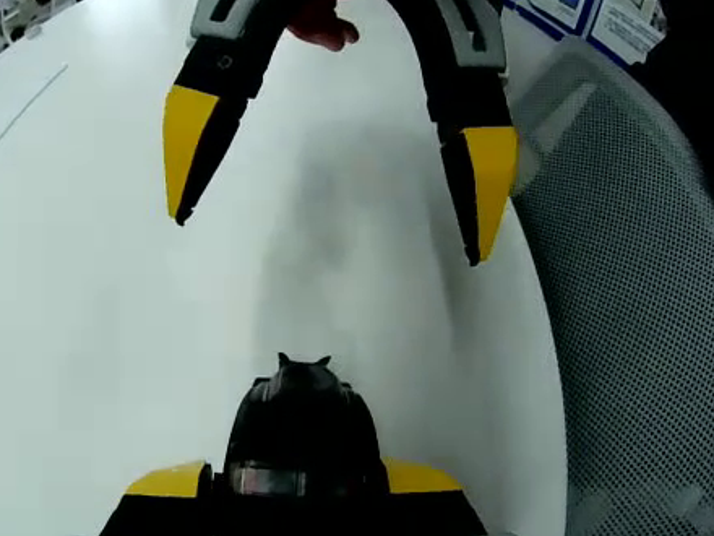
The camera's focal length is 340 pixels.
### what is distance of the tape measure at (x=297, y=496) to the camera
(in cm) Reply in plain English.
The photo places the tape measure at (x=297, y=496) at a depth of 6.7 centimeters.

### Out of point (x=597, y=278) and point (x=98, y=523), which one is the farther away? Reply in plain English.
Comparing point (x=98, y=523) and point (x=597, y=278), the more distant object is point (x=597, y=278).

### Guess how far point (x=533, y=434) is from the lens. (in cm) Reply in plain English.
The distance between the lens and point (x=533, y=434) is 16.9 centimeters.

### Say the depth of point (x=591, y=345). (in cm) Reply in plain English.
From where the picture was taken, point (x=591, y=345) is about 20.2 centimeters away.

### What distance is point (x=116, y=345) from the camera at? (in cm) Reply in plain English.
Looking through the camera, point (x=116, y=345) is about 15.4 centimeters away.

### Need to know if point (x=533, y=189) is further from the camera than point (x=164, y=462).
yes

